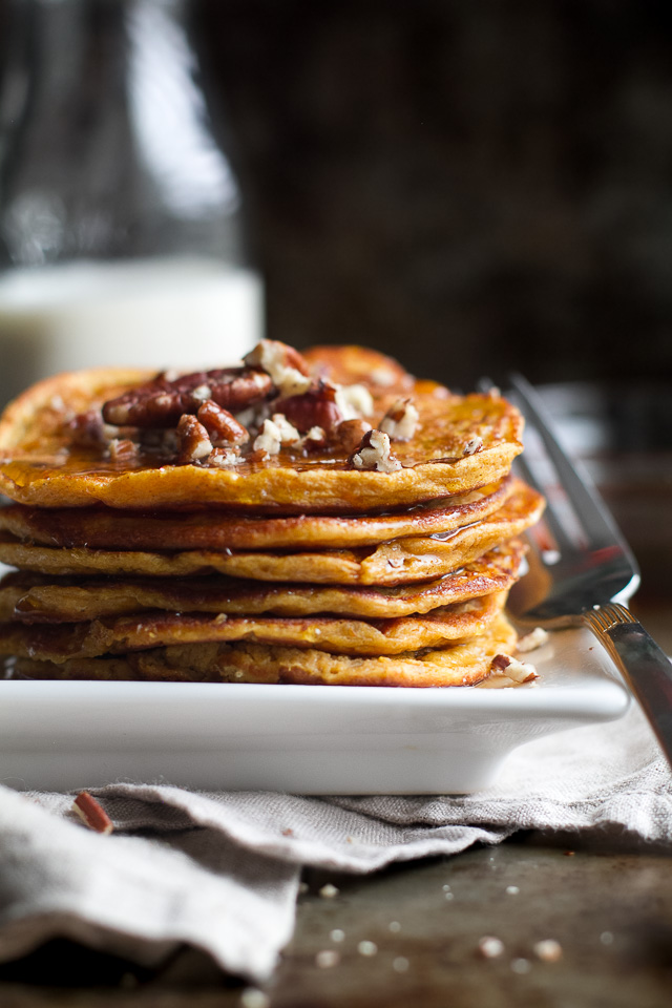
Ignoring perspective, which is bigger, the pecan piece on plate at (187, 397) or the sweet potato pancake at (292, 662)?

the sweet potato pancake

